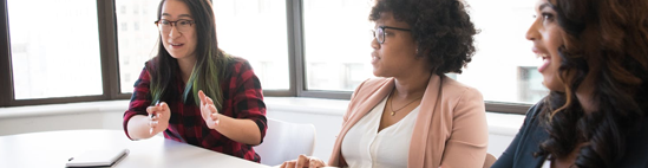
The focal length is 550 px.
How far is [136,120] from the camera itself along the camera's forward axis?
7.25 ft

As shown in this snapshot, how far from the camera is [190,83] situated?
90.2 inches

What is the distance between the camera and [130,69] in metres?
4.38

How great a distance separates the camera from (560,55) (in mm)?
1074

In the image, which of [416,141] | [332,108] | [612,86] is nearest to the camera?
[612,86]

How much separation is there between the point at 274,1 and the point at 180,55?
1.93m

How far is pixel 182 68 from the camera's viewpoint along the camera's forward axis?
2.41 m

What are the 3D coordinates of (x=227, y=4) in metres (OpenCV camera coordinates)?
(-0.76, -0.63, 4.30)

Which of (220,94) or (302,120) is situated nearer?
(220,94)

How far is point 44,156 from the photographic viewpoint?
199cm

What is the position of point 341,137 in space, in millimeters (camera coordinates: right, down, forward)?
(61, 186, 1897)

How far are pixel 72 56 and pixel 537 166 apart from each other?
385 centimetres

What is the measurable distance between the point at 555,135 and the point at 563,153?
41mm

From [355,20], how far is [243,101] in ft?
5.57

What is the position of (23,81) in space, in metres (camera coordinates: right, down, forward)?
(-2.22, -0.02, 4.03)

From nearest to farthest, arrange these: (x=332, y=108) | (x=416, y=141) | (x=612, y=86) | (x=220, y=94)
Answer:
(x=612, y=86), (x=416, y=141), (x=220, y=94), (x=332, y=108)

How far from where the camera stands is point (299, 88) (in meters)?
4.12

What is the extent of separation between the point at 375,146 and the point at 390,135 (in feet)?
0.19

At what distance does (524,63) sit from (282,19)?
1887 millimetres

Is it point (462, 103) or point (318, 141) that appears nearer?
point (462, 103)

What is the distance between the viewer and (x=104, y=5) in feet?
13.9

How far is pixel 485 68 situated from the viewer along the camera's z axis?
10.1 feet
